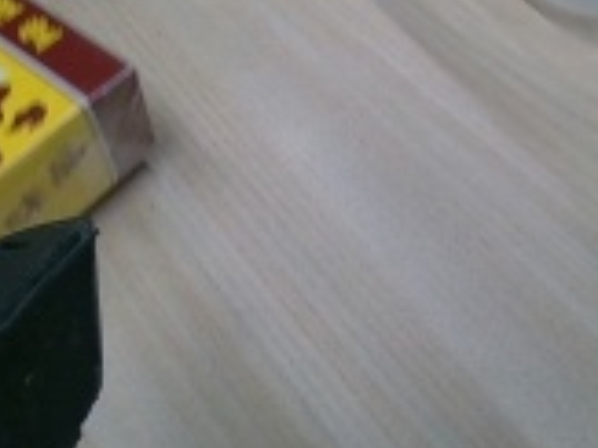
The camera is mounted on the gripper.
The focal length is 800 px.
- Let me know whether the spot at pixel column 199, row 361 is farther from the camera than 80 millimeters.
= Yes.
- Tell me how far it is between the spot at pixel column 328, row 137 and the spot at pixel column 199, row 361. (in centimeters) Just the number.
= 5.4
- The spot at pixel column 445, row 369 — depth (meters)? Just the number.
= 0.139
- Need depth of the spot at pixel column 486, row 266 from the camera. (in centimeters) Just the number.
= 14.9
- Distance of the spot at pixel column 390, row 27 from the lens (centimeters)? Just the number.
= 18.1
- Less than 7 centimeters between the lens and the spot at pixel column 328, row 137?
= No.
